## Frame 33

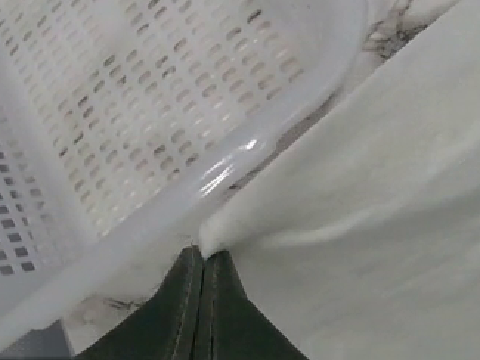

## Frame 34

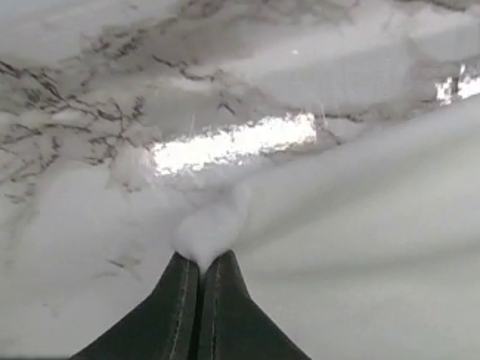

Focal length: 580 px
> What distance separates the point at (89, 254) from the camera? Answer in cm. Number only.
26.6
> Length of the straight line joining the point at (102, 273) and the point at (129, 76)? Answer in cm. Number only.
9.2
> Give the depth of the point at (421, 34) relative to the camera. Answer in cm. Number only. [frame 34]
25.8
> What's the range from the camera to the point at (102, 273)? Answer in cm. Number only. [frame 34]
26.6
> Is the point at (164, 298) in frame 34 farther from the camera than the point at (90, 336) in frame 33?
no
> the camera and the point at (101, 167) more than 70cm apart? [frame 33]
no
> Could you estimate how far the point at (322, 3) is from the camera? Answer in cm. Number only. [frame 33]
22.5
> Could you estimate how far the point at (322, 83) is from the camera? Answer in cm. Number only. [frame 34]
26.0
